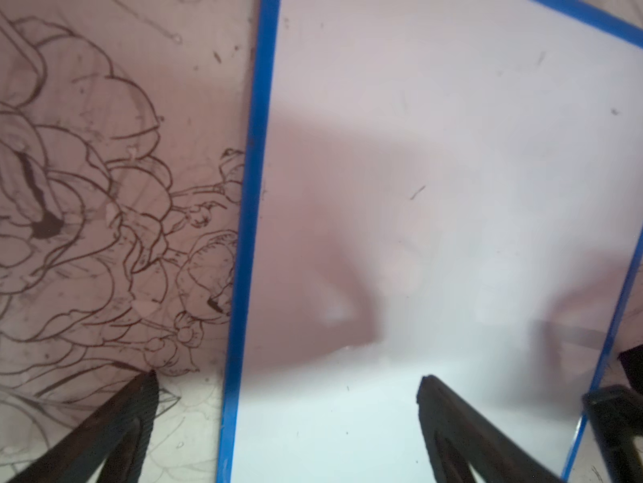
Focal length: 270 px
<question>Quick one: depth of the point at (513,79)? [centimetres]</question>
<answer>Maybe 11.6cm.</answer>
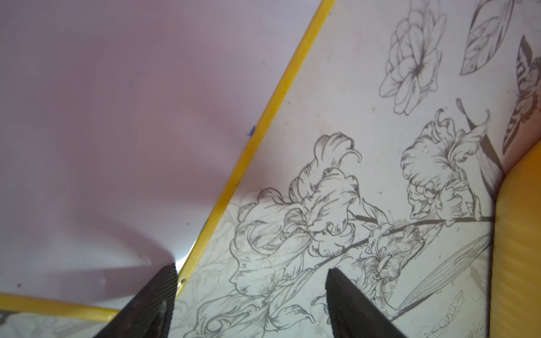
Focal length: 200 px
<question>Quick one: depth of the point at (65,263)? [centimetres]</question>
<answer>Maybe 7.6cm.</answer>
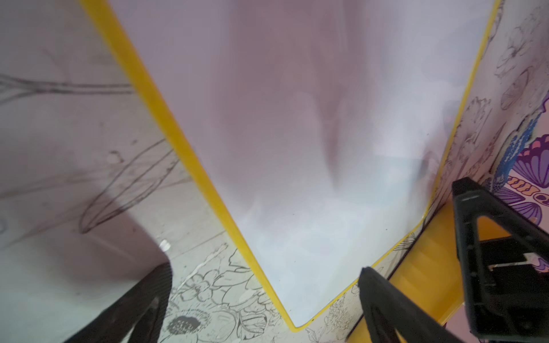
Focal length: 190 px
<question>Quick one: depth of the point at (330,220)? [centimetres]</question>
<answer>Maybe 14.6cm.</answer>
